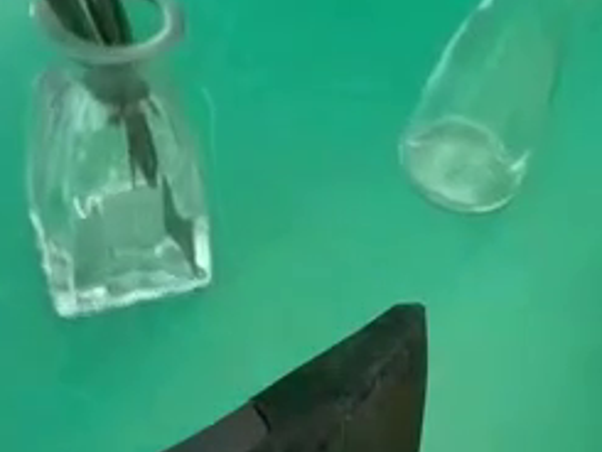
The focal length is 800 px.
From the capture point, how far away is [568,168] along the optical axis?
0.380m

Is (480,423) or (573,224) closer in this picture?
(480,423)

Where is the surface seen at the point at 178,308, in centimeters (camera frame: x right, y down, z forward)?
(-4.2, 3.0, 30.8)

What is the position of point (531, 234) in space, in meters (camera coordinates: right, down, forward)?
(0.105, 0.004, 0.351)

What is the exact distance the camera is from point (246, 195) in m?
0.342

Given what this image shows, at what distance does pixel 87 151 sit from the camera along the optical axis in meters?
0.236

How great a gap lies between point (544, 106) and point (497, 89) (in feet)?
0.079

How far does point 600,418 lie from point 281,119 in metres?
0.190

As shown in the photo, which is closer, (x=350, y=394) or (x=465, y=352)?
(x=350, y=394)

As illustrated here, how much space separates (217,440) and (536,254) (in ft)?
0.964

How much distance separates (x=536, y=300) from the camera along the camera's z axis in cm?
33.1

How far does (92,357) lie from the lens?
0.963ft

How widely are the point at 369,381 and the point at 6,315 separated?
0.238m

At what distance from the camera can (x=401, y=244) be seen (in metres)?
0.339

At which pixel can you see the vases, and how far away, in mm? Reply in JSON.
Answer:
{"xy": [124, 178], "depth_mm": 242}

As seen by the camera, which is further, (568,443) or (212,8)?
(212,8)

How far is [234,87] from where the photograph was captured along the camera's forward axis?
14.87 inches

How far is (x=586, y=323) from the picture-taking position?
32.7 centimetres
